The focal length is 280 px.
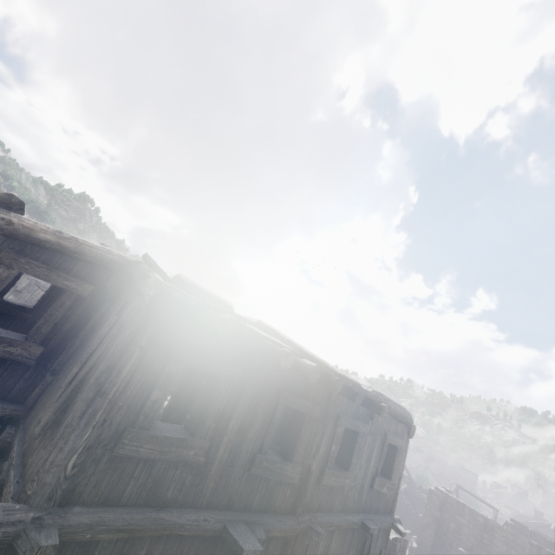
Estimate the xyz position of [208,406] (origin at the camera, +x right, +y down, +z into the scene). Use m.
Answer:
(-1.05, 1.96, 4.23)

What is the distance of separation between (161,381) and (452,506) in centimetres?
3434

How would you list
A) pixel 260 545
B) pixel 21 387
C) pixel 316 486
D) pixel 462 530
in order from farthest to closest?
pixel 462 530, pixel 316 486, pixel 21 387, pixel 260 545

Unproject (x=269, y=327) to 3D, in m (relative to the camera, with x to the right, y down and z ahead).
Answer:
(-0.15, 0.92, 5.11)

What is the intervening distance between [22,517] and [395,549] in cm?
1485

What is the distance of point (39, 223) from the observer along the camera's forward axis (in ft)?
15.3

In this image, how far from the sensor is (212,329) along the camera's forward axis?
3.13 meters

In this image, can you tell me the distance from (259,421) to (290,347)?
1472 mm

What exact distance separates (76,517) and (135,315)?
2.27 m

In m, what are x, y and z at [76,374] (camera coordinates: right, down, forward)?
(-2.91, 1.40, 4.02)

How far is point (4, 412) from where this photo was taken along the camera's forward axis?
4.24 m

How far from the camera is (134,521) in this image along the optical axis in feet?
11.3

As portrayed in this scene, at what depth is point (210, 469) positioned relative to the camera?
14.0 ft

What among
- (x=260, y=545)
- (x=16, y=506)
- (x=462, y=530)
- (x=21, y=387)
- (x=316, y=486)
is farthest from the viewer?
(x=462, y=530)

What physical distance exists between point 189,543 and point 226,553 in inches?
34.1

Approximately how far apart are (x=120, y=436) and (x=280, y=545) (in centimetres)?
409

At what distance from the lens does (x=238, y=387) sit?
4641mm

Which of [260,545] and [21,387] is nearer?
[260,545]

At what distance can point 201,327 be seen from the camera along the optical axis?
421 cm

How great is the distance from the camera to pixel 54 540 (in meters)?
2.72

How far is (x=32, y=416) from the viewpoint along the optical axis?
4199 millimetres

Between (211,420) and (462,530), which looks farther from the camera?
(462,530)
